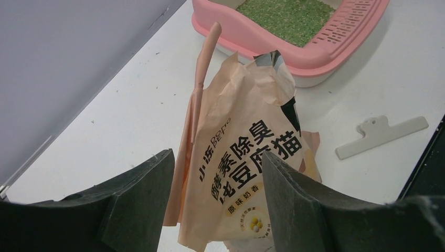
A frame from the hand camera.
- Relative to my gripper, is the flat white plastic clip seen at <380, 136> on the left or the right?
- right
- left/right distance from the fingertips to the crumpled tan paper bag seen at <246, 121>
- right: 24 millimeters
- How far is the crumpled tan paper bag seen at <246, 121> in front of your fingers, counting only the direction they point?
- 62 millimeters
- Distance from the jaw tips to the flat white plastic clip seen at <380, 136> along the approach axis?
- 151 millimeters
